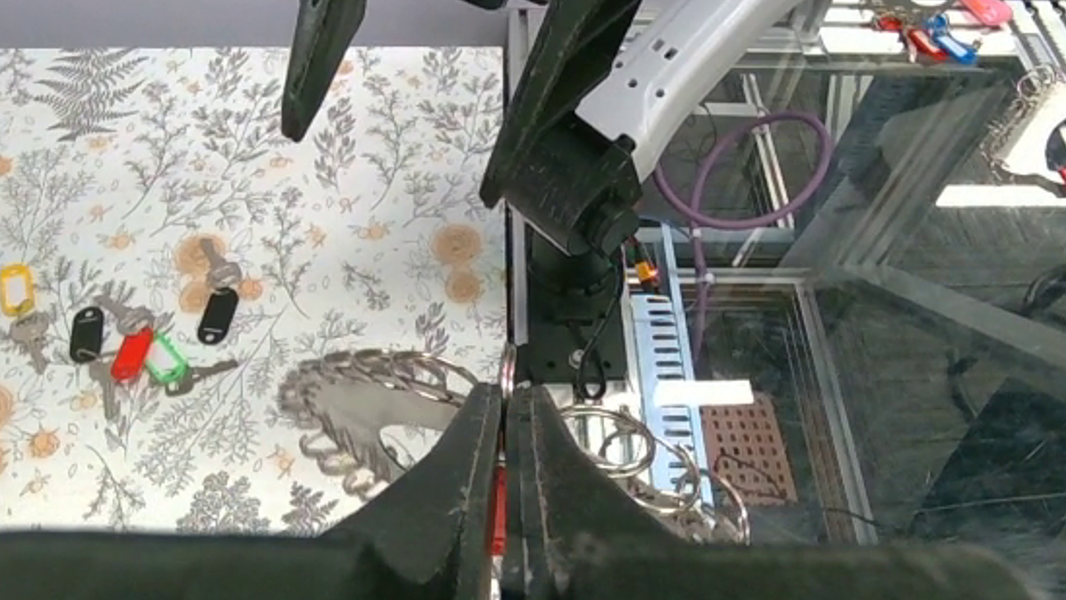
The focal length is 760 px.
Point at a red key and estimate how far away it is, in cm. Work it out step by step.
Position in the image: (129, 364)
Opposite edges: (120, 381), (143, 328)
Apparent span = √((143 - 120)² + (381 - 328)²) = 58 px
Real span ≈ 4.2 cm
Distance = focal length · real span / apparent span = 760 · 4.2 / 58 = 55.0 cm
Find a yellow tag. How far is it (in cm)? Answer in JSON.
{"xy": [16, 292], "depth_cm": 57.1}
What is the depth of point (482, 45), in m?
0.781
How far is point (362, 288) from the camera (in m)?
0.582
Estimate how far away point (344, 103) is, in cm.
68.5
